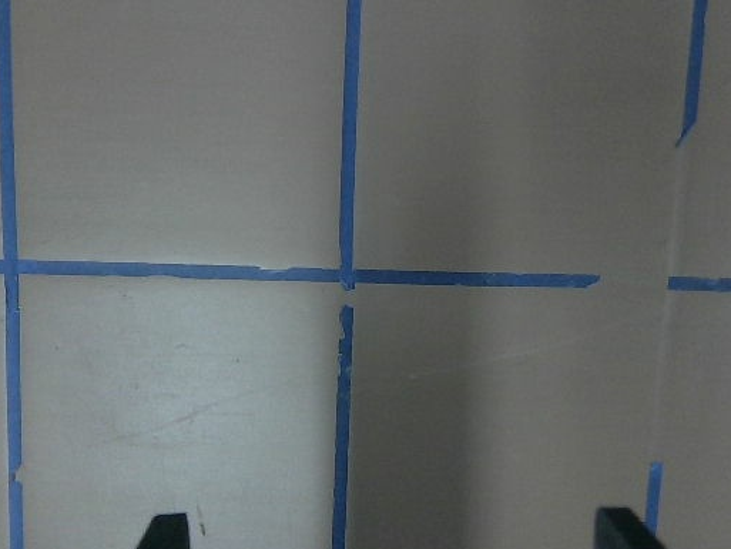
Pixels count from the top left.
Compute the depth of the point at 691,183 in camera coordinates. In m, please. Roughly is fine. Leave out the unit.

0.49

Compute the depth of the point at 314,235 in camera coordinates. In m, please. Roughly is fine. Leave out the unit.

0.47

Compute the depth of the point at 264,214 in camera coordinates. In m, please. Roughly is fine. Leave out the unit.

0.47

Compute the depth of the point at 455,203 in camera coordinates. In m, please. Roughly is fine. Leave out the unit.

0.48

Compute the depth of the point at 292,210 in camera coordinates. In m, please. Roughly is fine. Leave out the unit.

0.47

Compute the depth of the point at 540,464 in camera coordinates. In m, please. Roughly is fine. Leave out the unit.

0.50

